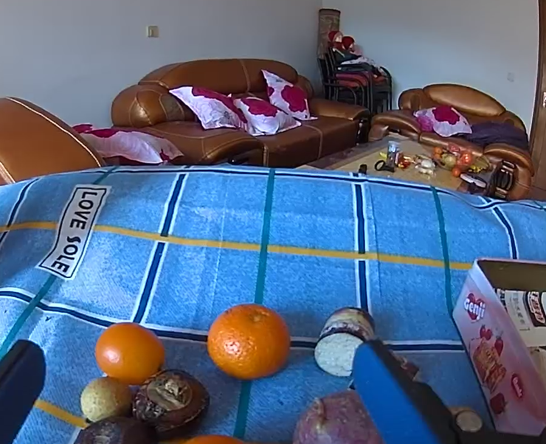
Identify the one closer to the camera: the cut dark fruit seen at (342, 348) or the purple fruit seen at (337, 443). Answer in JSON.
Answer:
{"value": "purple fruit"}
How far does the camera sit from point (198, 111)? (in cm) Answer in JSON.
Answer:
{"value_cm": 211}
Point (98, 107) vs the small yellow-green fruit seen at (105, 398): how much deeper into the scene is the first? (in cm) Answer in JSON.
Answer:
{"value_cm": 200}
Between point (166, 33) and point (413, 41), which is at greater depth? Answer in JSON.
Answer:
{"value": "point (413, 41)"}
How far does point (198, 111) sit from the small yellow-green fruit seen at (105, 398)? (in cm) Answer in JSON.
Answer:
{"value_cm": 213}
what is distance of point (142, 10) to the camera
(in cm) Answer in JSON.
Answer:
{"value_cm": 219}
